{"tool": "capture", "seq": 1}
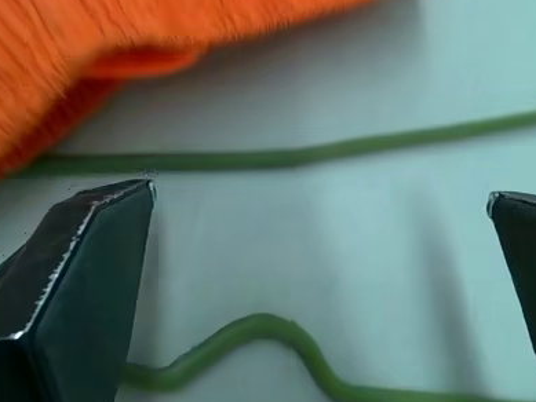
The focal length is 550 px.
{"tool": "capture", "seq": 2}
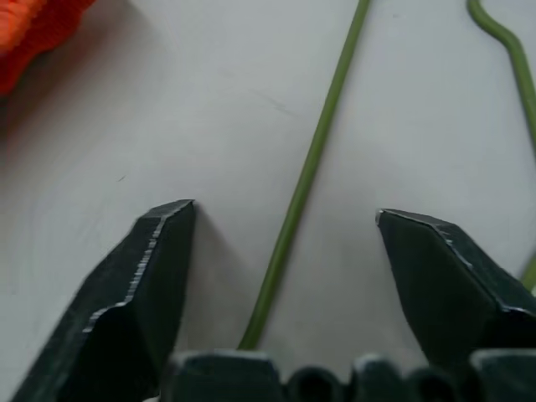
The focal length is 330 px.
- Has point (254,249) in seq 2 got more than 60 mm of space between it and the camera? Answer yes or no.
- Yes.
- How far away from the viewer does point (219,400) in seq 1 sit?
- 108 mm.
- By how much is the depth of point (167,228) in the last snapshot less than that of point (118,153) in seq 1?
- 41 mm.
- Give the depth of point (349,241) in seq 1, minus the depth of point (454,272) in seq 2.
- 61 mm.
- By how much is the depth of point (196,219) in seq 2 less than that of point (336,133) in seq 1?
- 31 mm.
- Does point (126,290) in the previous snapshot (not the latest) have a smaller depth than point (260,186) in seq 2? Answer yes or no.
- Yes.
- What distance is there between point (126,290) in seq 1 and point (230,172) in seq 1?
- 45 mm.
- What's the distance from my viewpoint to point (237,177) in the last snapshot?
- 107 mm.
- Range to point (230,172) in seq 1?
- 122 mm.
